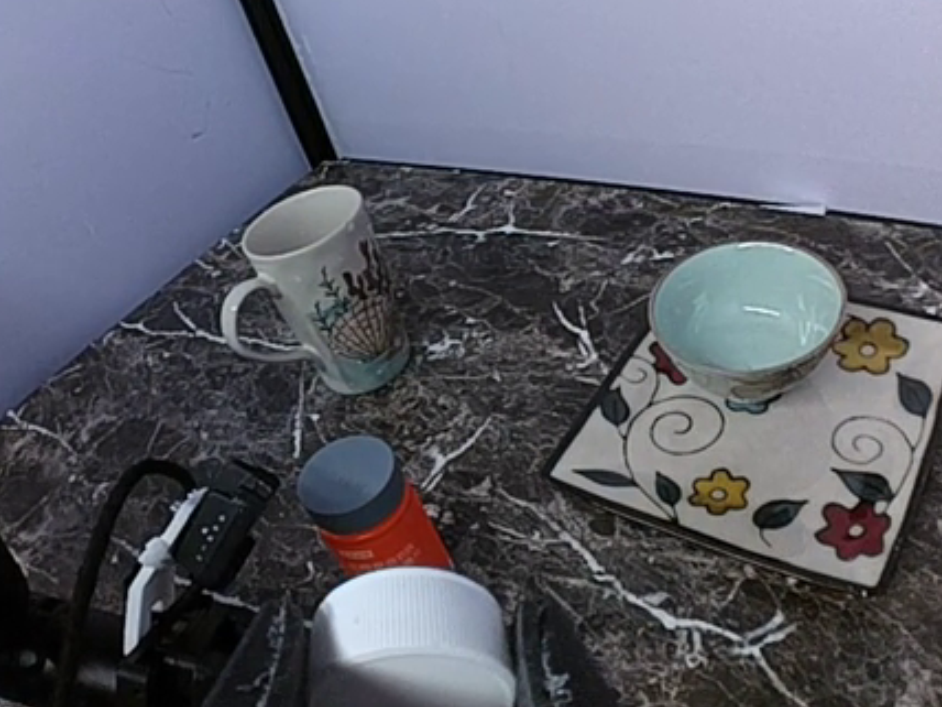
### Would the floral plate seen at 802,481 have to move leftward in the picture to reach its centre?
Yes.

### Would it be accurate to say the white cap seen at 410,657 is farther from the camera than the grey cap seen at 351,485?
No.

### Moving the grey cap seen at 351,485 and the white cap seen at 410,657 only sideways so that one eclipses the other as seen from the camera, which gets eclipsed, the white cap seen at 410,657 or the grey cap seen at 351,485?
The grey cap.

### One statement says the floral plate seen at 802,481 is right of the image centre; another says it is left. Which should be accepted, the first or the second?
The first.

